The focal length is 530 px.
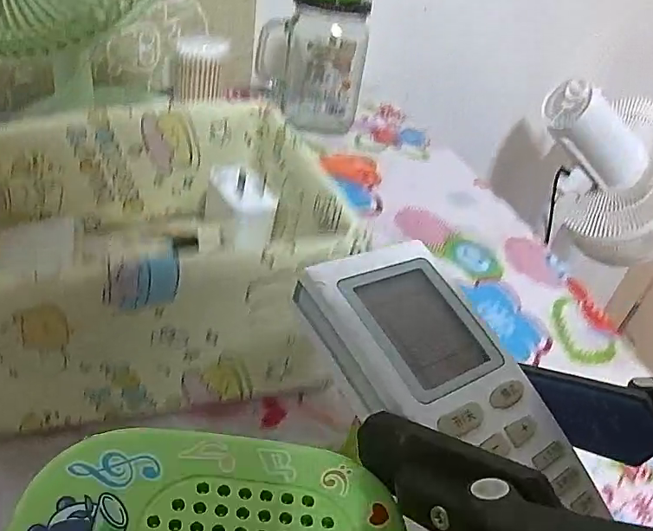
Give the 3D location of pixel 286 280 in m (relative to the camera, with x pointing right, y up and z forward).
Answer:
(-0.016, -0.006, 0.212)

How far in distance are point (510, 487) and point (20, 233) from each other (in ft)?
0.967

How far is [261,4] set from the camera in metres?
0.560

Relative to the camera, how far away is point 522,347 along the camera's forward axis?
13.53 inches

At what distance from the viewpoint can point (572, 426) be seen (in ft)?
0.426

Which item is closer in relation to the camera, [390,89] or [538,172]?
[390,89]

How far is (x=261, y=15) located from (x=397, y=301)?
526mm

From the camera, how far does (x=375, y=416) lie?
0.121m

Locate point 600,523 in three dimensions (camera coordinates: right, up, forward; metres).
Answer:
(0.044, -0.035, 0.067)

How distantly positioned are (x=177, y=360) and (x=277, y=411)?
0.069 meters

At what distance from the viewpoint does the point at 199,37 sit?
50.4 cm

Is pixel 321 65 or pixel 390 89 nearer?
pixel 321 65

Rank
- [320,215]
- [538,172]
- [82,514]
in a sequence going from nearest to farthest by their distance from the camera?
[82,514] < [320,215] < [538,172]

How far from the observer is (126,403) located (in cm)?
22.7

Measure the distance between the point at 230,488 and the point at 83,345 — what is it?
11.3 centimetres

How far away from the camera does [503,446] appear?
12.0 cm

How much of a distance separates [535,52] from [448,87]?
182mm

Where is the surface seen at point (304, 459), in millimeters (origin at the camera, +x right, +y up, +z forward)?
(-4, -44, 117)

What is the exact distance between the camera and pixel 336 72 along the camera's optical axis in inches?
19.03

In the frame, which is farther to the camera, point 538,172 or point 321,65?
point 538,172

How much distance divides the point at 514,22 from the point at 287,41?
16.88 inches

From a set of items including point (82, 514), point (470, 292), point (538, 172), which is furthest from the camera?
point (538, 172)

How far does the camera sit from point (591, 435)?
12.5cm
